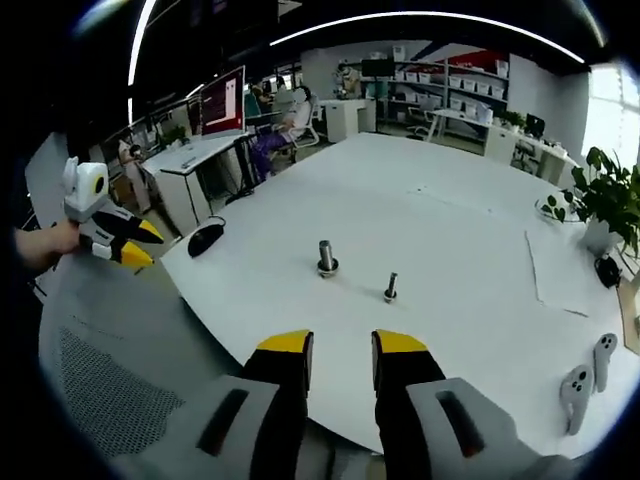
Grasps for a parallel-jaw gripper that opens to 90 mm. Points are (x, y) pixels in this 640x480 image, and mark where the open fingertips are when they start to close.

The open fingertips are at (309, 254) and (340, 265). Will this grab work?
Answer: Yes

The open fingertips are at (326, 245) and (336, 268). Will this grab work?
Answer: Yes

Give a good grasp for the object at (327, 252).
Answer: [[311, 262], [341, 253]]

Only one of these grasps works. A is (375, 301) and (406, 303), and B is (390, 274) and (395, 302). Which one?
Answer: B

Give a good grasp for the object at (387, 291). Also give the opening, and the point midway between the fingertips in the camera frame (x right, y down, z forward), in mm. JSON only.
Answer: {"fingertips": [[376, 286], [406, 288]], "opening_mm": 44, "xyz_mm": [86, 70, 298]}

